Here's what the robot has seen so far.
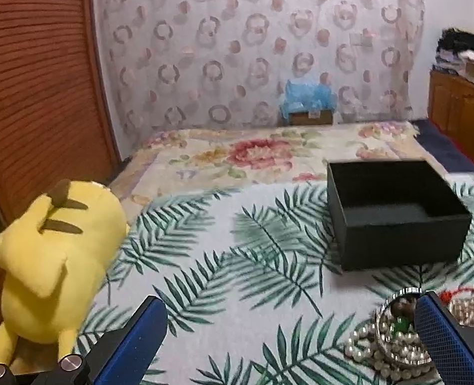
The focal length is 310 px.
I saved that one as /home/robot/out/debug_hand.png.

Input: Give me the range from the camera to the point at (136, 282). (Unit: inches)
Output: 11.9
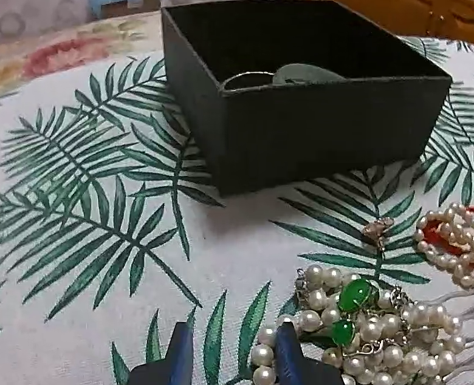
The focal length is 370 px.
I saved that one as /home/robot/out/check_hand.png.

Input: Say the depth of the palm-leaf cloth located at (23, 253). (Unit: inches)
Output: 5.8
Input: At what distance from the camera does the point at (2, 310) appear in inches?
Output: 5.0
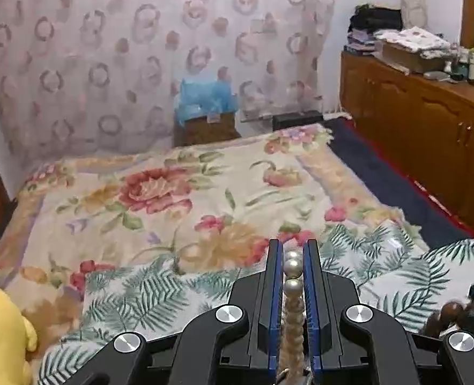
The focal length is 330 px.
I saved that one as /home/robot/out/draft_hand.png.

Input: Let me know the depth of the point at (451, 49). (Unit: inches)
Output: 55.1
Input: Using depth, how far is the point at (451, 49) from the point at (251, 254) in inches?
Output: 61.4
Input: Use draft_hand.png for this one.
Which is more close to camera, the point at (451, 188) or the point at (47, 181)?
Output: point at (47, 181)
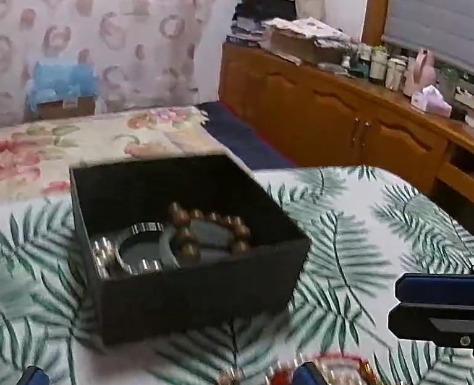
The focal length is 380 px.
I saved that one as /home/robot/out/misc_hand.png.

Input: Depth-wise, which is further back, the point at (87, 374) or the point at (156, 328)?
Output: point at (156, 328)
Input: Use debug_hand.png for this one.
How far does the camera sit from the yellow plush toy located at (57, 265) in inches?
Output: 18.1
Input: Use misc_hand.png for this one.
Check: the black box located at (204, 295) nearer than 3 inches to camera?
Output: Nope.
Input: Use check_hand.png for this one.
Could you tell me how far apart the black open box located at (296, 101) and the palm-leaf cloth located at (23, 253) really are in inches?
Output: 5.3
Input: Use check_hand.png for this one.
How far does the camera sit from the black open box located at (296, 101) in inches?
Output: 5.8
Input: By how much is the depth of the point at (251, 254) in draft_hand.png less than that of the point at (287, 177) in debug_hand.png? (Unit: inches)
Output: 7.8
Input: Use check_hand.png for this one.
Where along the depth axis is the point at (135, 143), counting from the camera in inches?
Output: 8.0
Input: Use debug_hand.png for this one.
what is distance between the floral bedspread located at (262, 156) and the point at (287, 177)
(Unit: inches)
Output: 9.1
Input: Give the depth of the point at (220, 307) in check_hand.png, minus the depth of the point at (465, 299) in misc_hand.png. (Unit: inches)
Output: -1.0
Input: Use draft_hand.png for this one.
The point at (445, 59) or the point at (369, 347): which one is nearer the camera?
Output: point at (369, 347)
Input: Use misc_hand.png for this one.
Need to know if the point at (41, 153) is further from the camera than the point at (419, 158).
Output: Nope.
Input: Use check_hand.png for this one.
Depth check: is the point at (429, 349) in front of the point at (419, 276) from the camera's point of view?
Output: Yep.
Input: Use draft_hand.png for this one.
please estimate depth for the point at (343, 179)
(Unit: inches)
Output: 44.8
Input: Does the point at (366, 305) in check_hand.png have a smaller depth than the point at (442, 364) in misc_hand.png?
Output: Yep.
